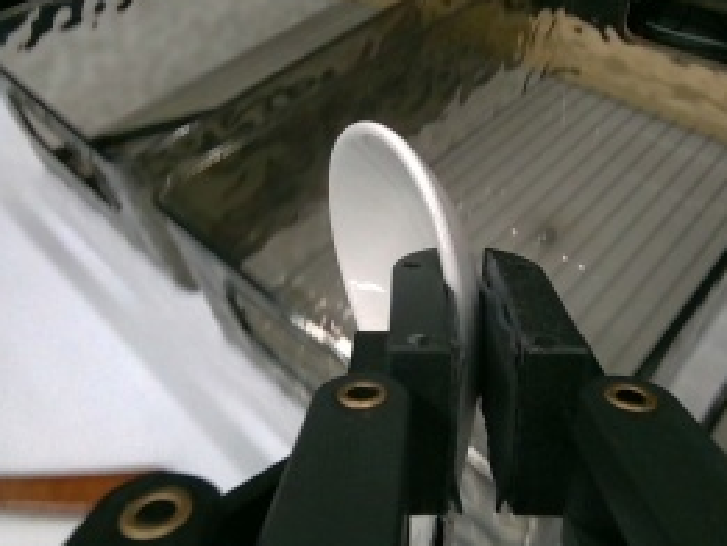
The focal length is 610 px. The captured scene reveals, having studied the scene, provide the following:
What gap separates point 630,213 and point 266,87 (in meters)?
0.170

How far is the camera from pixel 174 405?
0.235 meters

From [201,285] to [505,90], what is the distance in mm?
204

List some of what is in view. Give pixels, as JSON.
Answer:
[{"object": "white spoon", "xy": [388, 218]}]

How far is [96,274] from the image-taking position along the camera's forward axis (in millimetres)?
287

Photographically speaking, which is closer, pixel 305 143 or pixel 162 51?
pixel 305 143

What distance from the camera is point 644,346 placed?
0.224 m

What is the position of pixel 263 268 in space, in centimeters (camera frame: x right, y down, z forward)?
(-4.4, -0.2, 27.3)

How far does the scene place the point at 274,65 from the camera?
389mm

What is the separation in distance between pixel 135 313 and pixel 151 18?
18.7 centimetres

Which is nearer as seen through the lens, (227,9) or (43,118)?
(43,118)

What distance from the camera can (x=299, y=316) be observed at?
0.158 meters

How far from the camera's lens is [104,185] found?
9.82 inches

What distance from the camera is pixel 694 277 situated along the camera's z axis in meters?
0.242

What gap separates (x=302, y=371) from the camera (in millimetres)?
193

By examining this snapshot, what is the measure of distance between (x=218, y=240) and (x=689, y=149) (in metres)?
0.233

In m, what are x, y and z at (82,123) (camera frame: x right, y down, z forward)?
(-0.160, -0.085, 0.352)
